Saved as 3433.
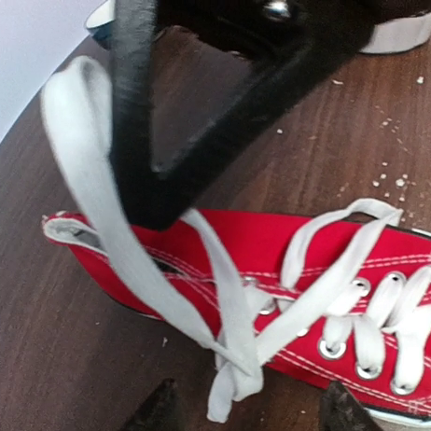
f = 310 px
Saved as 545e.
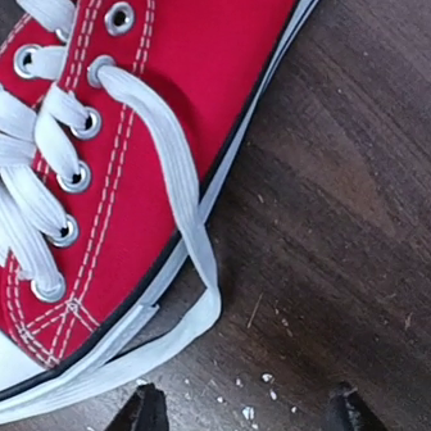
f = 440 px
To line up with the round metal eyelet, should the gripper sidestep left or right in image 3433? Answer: right
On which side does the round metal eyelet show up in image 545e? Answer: left
